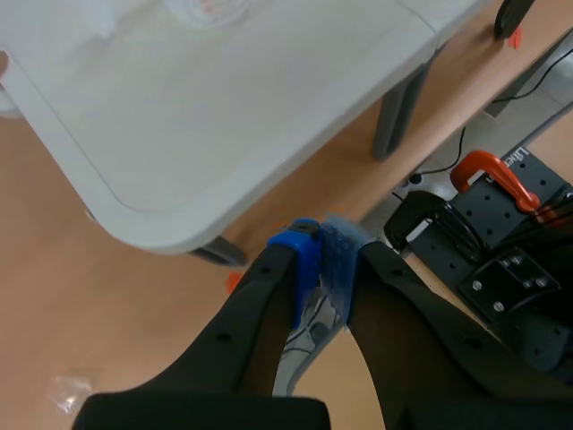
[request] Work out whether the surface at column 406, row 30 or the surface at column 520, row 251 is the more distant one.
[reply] the surface at column 520, row 251
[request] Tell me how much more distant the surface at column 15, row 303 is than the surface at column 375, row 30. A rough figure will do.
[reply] approx. 22 cm
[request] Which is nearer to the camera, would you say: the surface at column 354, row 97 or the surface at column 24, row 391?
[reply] the surface at column 354, row 97
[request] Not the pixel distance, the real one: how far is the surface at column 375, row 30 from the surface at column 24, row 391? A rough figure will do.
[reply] approx. 56 cm
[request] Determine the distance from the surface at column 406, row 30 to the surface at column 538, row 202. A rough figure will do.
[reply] approx. 28 cm
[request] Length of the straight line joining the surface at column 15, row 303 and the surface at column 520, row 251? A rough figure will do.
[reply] approx. 62 cm
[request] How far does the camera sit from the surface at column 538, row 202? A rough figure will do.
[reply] approx. 40 cm
